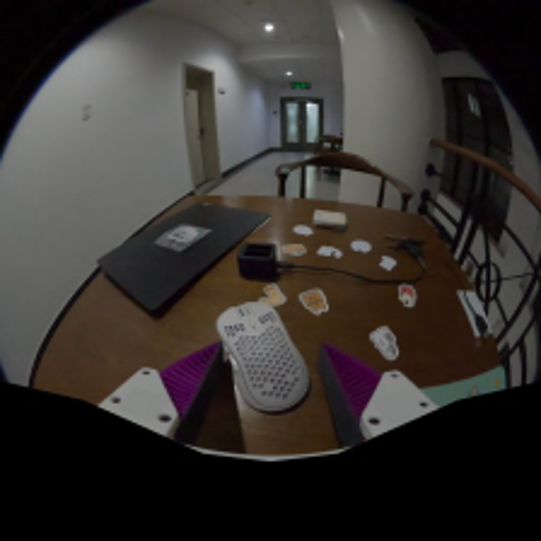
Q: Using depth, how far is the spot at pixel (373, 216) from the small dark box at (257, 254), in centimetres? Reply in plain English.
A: Approximately 33.5 cm.
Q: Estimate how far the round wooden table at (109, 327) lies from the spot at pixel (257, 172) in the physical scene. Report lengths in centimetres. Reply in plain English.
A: Looks like 432.9 cm.
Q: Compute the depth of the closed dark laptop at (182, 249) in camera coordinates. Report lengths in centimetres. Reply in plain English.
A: It's 34.3 cm away.
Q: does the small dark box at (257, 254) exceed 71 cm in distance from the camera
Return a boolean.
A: false
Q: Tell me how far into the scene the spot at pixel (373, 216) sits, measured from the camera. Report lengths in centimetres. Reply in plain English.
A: It's about 46.8 cm away.
